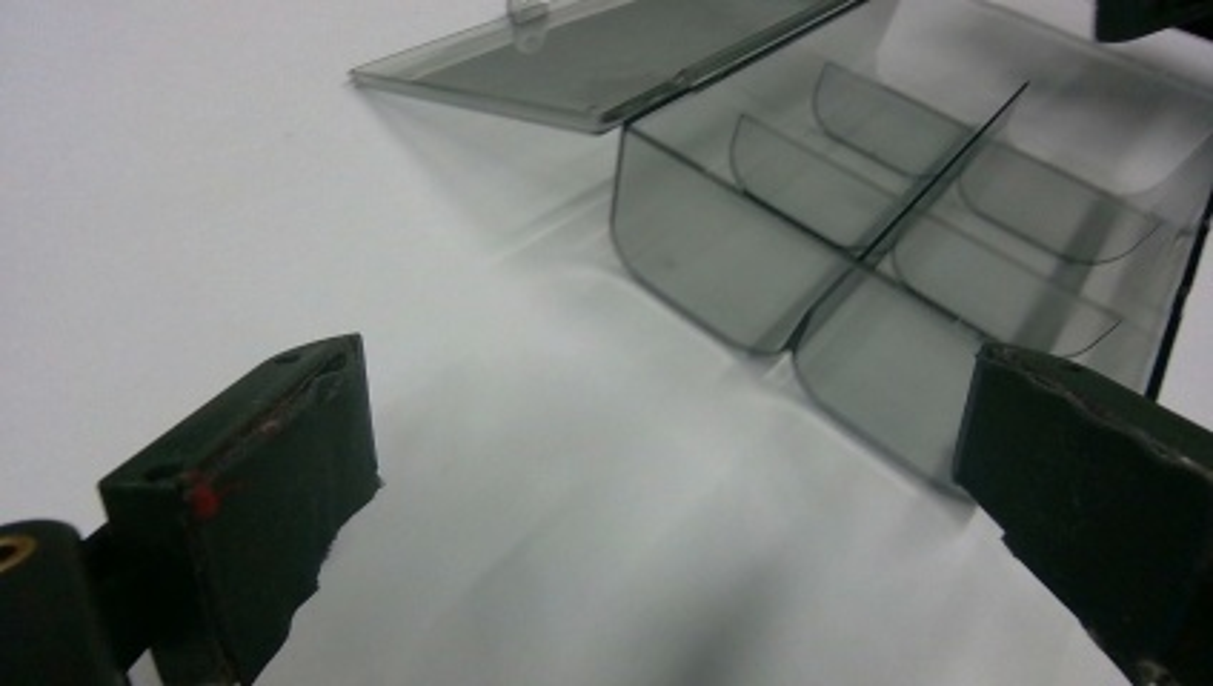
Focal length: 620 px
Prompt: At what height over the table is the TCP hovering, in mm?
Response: 37

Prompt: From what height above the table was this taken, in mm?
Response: 129

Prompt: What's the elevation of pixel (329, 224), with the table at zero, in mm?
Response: 0

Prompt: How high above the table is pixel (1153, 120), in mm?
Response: 27

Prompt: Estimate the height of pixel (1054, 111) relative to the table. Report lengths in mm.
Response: 18

